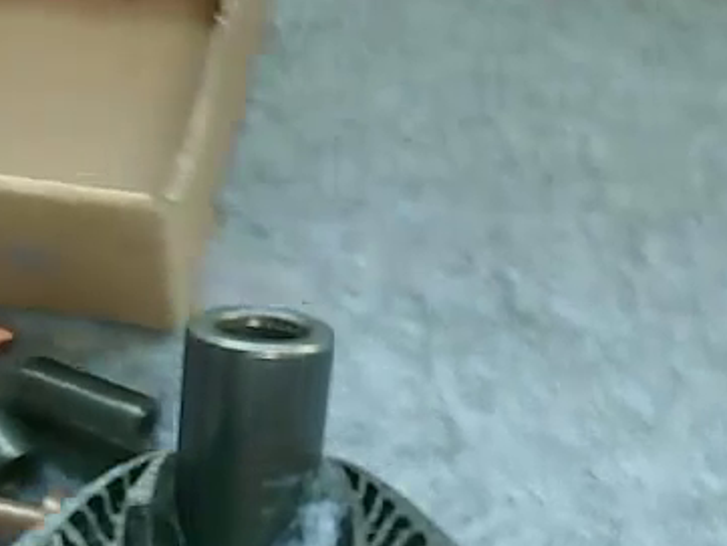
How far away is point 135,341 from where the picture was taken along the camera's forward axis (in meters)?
0.248

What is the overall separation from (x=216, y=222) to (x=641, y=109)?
0.149 m

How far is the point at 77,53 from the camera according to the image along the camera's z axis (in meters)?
0.313

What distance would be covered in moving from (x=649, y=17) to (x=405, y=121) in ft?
0.353

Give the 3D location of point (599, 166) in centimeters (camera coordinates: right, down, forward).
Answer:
(7.5, -3.4, 29.9)

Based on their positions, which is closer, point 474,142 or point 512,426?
point 512,426

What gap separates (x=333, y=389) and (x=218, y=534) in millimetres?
140

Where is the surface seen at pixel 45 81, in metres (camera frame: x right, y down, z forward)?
(-0.108, -0.065, 0.304)

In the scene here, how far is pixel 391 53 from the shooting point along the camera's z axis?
327 mm

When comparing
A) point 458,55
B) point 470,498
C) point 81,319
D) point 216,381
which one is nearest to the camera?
point 216,381

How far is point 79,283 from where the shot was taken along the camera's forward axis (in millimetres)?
235

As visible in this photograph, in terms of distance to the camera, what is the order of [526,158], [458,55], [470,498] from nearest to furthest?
1. [470,498]
2. [526,158]
3. [458,55]

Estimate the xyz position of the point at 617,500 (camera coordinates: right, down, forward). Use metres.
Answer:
(0.062, 0.056, 0.228)

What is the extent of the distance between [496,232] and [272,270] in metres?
0.069

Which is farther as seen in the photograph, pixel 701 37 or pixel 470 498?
pixel 701 37

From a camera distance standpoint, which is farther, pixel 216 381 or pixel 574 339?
pixel 574 339

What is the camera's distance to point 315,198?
0.931ft

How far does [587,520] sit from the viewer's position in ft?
0.736

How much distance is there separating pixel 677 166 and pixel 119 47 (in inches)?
7.53

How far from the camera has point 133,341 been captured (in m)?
0.248

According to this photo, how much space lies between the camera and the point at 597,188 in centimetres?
29.2

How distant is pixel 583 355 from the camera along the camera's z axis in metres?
0.254

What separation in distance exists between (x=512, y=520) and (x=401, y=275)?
0.079 meters
